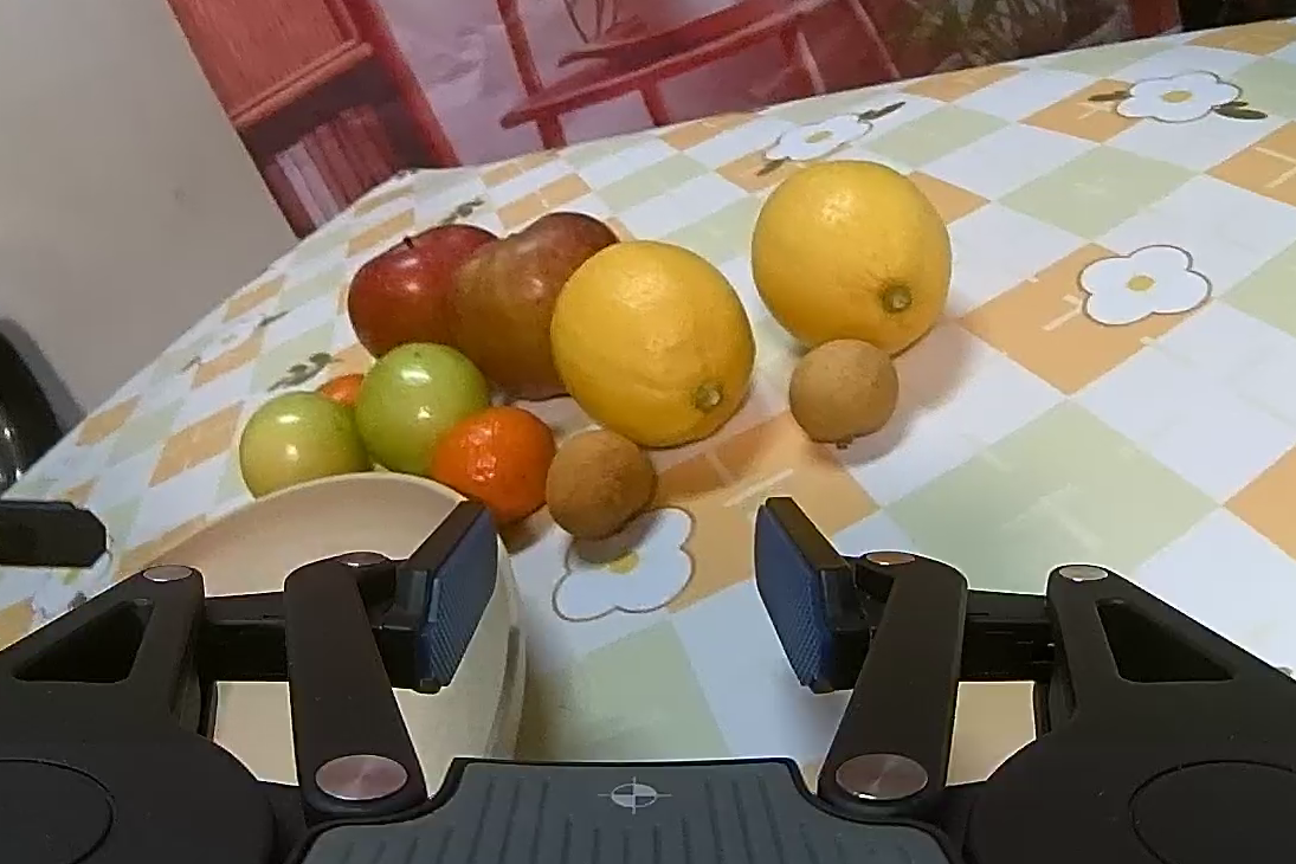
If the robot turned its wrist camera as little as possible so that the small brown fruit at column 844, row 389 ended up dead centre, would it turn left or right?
Right
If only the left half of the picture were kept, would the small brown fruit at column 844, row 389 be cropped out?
Yes
